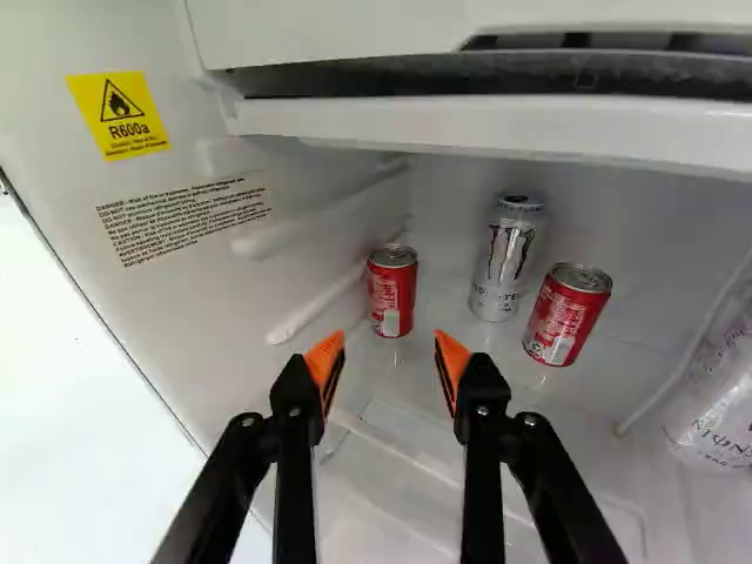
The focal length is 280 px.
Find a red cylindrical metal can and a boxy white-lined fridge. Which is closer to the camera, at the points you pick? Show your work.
Red cylindrical metal can: pixel (390, 295), depth: about 30.6 cm
Boxy white-lined fridge: pixel (166, 319), depth: about 16.0 cm
Depths: 16.0 < 30.6
Closer: boxy white-lined fridge
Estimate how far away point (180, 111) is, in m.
0.138
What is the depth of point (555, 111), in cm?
9.1
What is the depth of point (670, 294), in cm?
31.2
